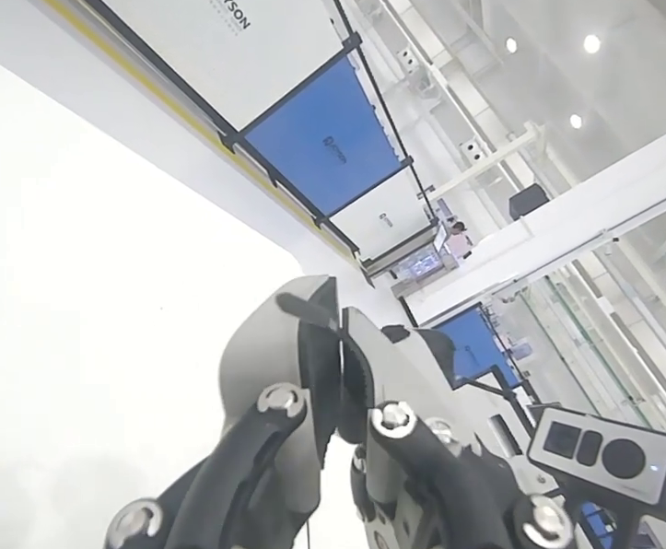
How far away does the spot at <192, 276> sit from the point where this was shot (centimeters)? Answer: 49 centimeters.
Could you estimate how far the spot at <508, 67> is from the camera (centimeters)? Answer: 718 centimeters.
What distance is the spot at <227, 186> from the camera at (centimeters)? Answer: 264 centimeters.
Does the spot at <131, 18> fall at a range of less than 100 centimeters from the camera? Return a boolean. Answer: False
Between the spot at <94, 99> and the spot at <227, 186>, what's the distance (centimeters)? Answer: 94 centimeters.
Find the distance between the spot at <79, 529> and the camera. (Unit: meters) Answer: 0.24 meters.
